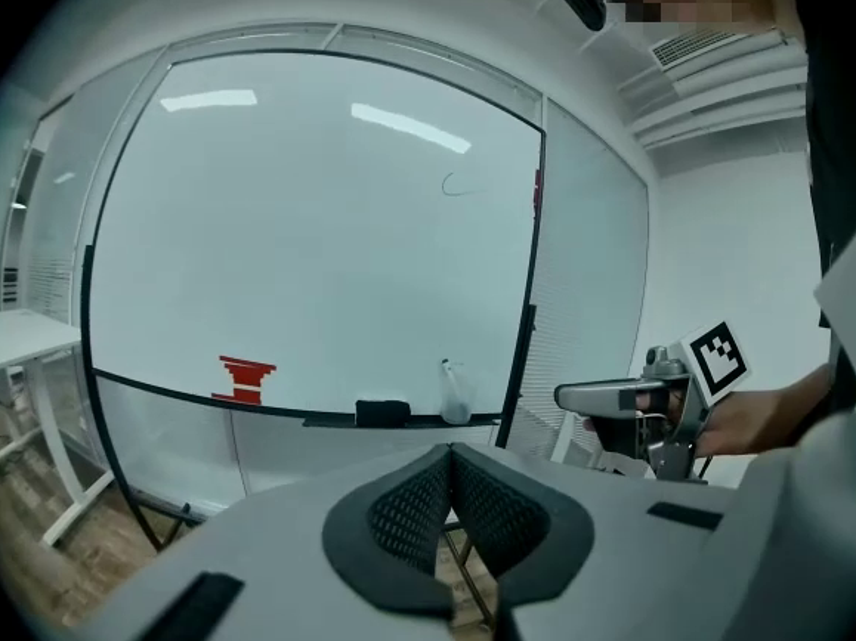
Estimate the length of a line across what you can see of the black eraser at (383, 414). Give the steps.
Actual size ≈ 12.0 cm
Edge pixels: (355, 414), (410, 414)
Size in the image = 410 − 355 = 55 px
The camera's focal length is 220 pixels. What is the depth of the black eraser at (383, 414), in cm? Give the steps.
Depth = focal length × actual size / size in the image = 220 × 12.0 / 55 = 48.0 cm
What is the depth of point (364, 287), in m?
0.440
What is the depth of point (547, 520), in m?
0.051
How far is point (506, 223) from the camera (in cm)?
53.6
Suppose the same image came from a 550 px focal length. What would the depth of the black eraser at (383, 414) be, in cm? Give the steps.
Depth = focal length × actual size / size in the image = 550 × 12.0 / 55 = 120.0 cm
